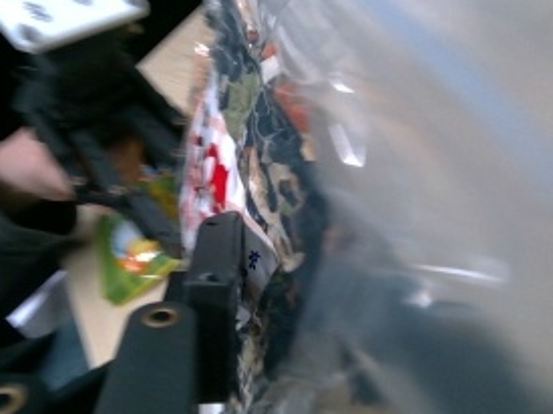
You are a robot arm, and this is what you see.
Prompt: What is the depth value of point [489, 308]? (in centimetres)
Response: 19.1

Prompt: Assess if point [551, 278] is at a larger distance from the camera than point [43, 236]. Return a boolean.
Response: false

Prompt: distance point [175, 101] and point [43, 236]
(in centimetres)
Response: 22.6

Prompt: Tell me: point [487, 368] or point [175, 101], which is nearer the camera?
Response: point [487, 368]

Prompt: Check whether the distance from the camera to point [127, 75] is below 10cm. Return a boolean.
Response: false

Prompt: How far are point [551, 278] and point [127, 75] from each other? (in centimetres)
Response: 23.7

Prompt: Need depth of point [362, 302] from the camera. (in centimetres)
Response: 22.2

